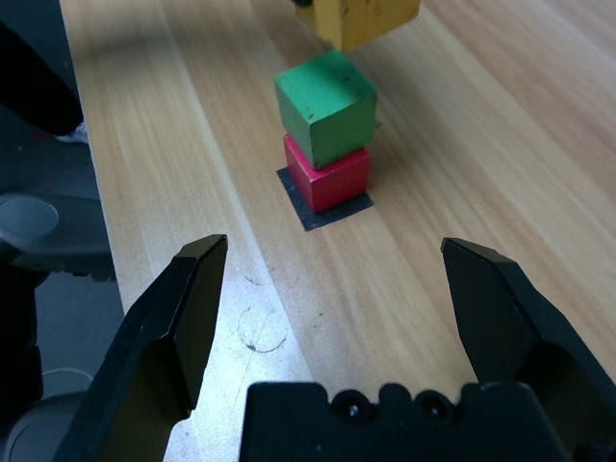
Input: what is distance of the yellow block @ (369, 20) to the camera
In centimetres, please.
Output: about 15.1 centimetres
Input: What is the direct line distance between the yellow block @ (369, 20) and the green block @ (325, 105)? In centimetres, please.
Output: about 5.3 centimetres
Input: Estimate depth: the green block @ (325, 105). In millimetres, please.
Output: about 198 millimetres
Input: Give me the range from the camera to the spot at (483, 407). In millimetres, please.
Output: about 60 millimetres
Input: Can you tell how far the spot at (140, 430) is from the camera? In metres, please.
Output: about 0.071 metres
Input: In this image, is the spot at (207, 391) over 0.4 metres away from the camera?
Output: no
